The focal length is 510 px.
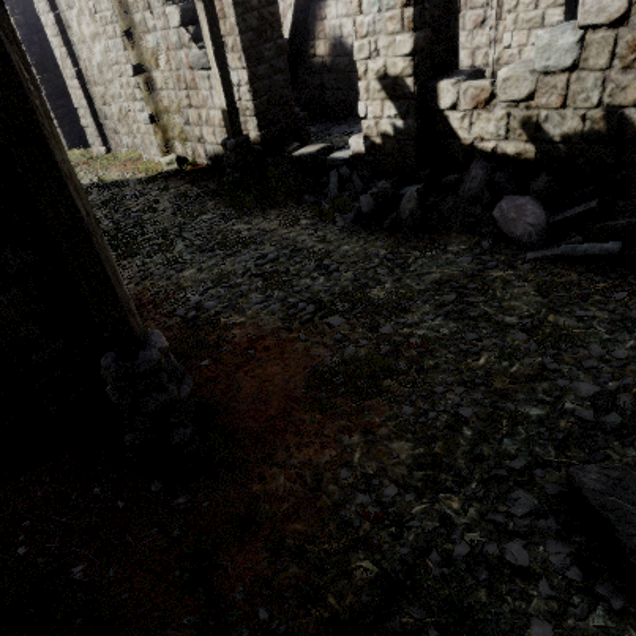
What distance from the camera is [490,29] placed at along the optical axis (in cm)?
1394

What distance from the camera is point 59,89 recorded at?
21983 millimetres

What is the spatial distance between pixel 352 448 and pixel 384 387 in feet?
3.31

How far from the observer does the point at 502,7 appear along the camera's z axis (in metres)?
13.5

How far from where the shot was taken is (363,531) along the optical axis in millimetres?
4038

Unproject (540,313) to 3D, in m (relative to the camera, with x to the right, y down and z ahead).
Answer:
(2.66, 0.02, 6.56)

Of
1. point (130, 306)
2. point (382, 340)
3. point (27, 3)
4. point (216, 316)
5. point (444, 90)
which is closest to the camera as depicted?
point (130, 306)

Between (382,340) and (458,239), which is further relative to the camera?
(458,239)

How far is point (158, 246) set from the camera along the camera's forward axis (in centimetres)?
1027

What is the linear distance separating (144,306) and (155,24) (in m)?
10.1

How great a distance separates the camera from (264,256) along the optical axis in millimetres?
9255

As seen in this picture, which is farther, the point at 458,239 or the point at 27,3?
the point at 27,3

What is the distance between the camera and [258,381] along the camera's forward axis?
19.9 feet

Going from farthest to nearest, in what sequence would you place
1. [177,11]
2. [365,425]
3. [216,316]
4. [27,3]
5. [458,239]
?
[27,3]
[177,11]
[458,239]
[216,316]
[365,425]

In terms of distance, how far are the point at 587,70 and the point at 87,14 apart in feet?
50.0

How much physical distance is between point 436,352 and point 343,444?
1815mm

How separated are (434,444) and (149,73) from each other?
601 inches

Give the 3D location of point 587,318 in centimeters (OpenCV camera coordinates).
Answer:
(310, 8, 634)

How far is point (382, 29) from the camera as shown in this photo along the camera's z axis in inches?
379

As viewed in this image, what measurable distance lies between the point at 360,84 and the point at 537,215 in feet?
14.3

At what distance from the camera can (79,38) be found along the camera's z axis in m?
17.9

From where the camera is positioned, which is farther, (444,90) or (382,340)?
(444,90)

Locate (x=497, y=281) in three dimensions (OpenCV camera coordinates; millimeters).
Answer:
(2415, -408, 7387)
